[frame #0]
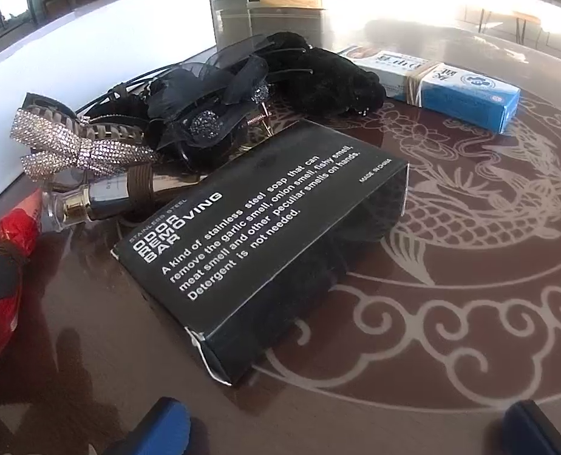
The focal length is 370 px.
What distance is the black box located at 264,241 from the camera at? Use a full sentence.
The distance from the camera to the black box located at 264,241 is 0.122 m.

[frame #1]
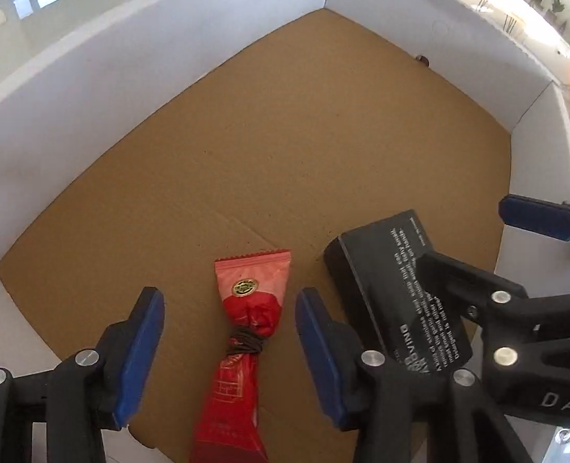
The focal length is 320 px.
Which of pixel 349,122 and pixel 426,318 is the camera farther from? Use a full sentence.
In this photo, of pixel 349,122 and pixel 426,318, the more distant one is pixel 349,122.

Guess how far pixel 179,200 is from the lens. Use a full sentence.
Pixel 179,200 appears at a camera distance of 0.202 m.

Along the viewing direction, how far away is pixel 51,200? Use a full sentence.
Pixel 51,200 is at a depth of 0.181 m.

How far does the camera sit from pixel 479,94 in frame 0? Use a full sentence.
The distance from the camera to pixel 479,94 in frame 0 comes out to 0.207 m.

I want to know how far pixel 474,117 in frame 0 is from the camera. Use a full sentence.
Pixel 474,117 in frame 0 appears at a camera distance of 0.215 m.

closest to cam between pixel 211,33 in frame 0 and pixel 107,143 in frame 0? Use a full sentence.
The nearer to the camera, of pixel 211,33 in frame 0 and pixel 107,143 in frame 0, is pixel 107,143 in frame 0.

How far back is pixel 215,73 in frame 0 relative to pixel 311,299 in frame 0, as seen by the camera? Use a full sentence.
Relative to pixel 311,299 in frame 0, pixel 215,73 in frame 0 is further back by 0.042 m.

